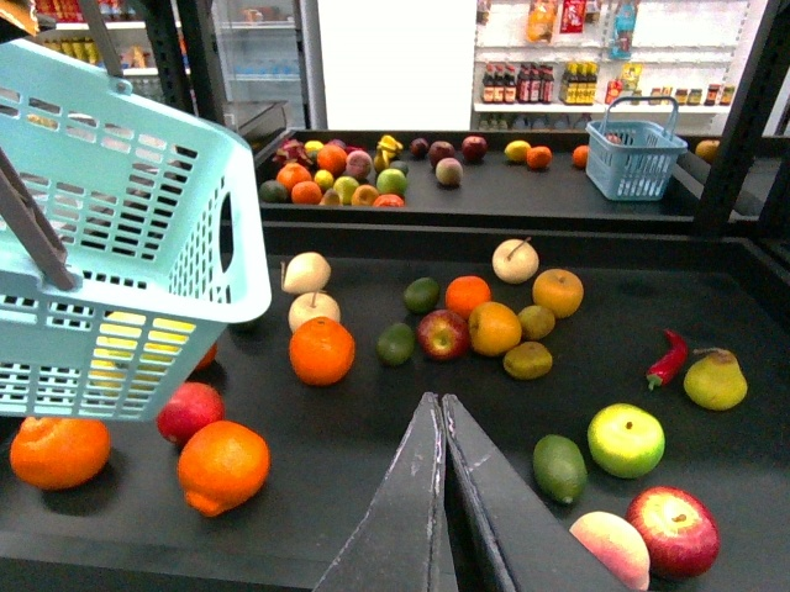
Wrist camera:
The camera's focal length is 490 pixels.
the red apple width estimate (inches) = 3.1
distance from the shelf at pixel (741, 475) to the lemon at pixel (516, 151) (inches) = 55.6
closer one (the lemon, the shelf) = shelf
